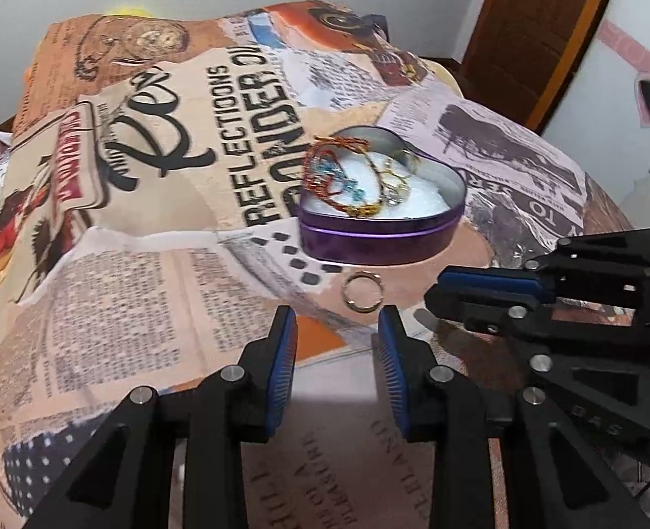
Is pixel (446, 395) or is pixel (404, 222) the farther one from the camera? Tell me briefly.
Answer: Pixel (404, 222), it's more distant.
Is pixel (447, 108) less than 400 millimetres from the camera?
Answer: Yes
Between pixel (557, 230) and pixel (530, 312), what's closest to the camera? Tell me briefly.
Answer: Pixel (530, 312) is closer.
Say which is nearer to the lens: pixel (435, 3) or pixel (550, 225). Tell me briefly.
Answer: Pixel (550, 225) is the nearer one.
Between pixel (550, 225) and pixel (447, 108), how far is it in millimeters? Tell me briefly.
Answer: Approximately 172 millimetres.
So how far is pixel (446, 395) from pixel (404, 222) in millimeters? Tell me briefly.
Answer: Around 98 millimetres, point to point.
